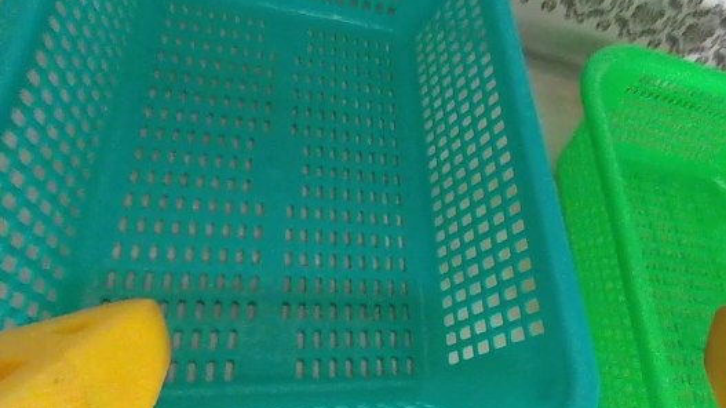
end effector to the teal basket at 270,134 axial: 25 centimeters
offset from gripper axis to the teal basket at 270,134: 11 centimeters to the left, then 8 centimeters down
